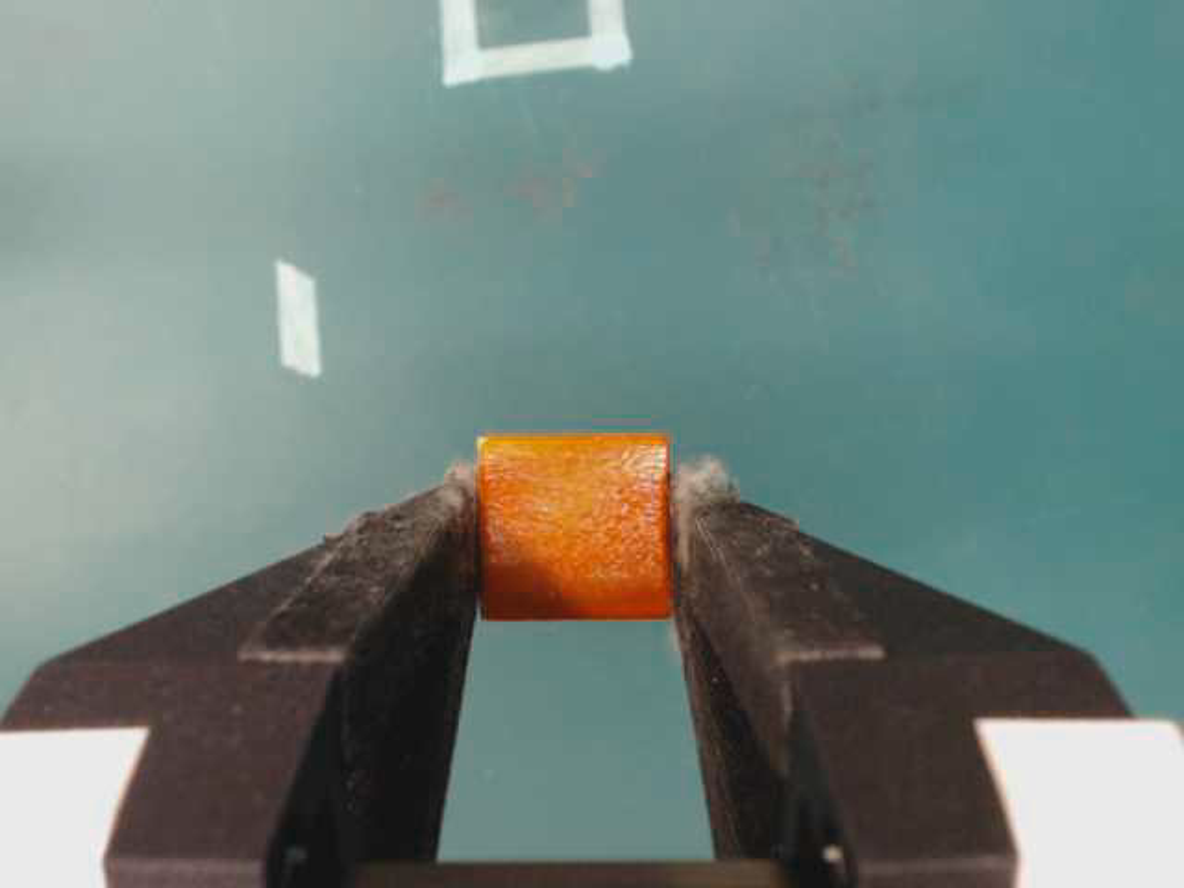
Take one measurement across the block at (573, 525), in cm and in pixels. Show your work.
Actual size: about 2.4 cm
Opposite edges: (572, 436), (575, 619)
Apparent size = sqrt((575 - 572)^2 + (619 - 436)^2) = 183 px
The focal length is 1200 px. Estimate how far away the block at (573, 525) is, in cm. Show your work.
Depth = focal length * actual size / apparent size = 1200 * 2.4 / 183 = 15.7 cm
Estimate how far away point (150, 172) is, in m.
0.41
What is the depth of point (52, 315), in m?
0.39
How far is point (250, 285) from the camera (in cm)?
39.4
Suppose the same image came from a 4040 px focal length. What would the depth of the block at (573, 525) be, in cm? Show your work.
Depth = focal length * actual size / apparent size = 4040 * 2.4 / 183 = 53.0 cm
